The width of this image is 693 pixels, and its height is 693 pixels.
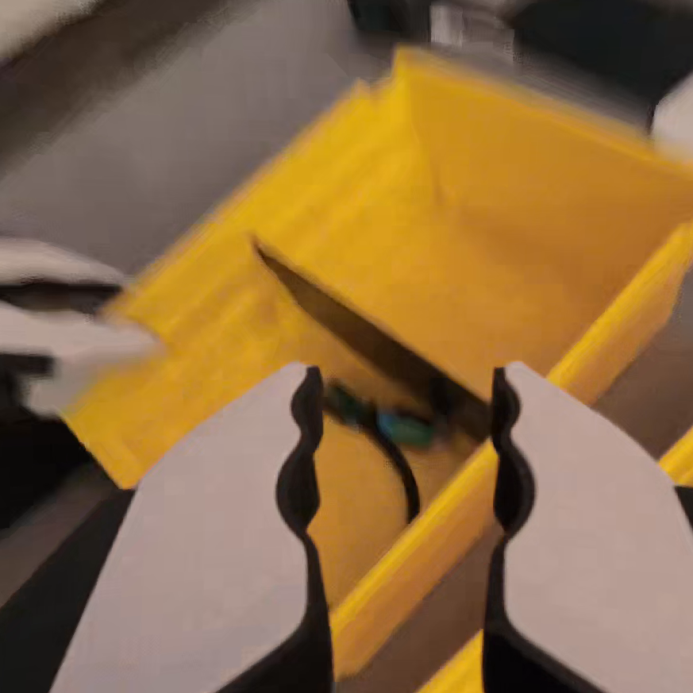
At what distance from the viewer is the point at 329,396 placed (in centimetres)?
38.6

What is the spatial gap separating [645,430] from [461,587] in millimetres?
129

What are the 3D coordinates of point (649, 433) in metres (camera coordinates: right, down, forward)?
(0.164, 0.046, 0.323)

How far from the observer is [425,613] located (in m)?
0.312

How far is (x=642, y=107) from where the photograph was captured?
1.487 feet

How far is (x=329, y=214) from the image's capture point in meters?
0.412

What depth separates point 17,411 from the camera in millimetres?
323

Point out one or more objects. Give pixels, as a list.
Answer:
- short cable (394, 452)

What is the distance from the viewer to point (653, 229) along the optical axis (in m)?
0.321

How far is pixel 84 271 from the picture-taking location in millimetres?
353

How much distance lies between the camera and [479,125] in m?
0.378

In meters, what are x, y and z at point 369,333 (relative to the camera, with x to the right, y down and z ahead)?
(0.016, -0.006, 0.352)
